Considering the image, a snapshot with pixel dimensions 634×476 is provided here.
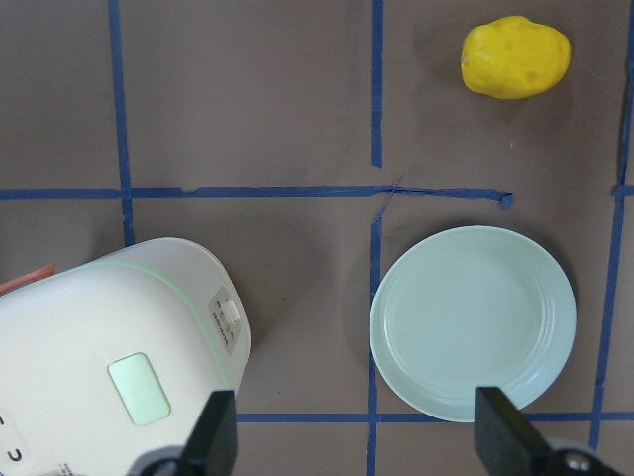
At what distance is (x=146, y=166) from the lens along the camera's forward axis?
44.2cm

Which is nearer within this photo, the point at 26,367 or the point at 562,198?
the point at 26,367

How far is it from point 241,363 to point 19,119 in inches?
12.38

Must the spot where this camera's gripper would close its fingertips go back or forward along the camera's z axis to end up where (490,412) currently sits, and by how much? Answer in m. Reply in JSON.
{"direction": "back", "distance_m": 0.025}

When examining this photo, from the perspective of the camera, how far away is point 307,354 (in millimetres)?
473

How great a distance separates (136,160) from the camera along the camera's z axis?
0.441m

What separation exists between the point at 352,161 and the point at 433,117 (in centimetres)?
8.6

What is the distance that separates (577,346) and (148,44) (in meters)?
0.517

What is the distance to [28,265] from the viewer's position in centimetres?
45.9

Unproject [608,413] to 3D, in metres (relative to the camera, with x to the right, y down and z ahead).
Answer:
(0.304, 0.189, 0.483)

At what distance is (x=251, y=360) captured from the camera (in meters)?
0.475

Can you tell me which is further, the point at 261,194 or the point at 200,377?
the point at 261,194

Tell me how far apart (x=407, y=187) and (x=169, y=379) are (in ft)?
0.899

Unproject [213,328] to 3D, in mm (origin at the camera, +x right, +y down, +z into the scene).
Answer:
(-79, 67, 329)

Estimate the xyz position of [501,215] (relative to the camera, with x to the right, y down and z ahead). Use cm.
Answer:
(17.5, -1.9, 44.8)

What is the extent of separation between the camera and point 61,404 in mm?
282

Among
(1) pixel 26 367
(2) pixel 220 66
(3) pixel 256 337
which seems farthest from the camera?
(3) pixel 256 337

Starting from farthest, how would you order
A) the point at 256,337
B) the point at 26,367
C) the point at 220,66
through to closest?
the point at 256,337 → the point at 220,66 → the point at 26,367

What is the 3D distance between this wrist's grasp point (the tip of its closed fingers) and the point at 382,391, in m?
0.340

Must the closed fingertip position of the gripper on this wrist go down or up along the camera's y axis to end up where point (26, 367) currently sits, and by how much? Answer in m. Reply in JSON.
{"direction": "down", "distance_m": 0.021}

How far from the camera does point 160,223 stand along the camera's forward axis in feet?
1.479

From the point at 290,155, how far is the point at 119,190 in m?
0.171

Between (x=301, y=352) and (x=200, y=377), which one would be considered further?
(x=301, y=352)

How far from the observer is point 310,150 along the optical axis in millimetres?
438

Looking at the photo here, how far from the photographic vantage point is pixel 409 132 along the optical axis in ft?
1.427

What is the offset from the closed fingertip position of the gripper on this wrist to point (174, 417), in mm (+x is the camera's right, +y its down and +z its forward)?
(-104, 55, 128)

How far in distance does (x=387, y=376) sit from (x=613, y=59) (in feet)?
1.203
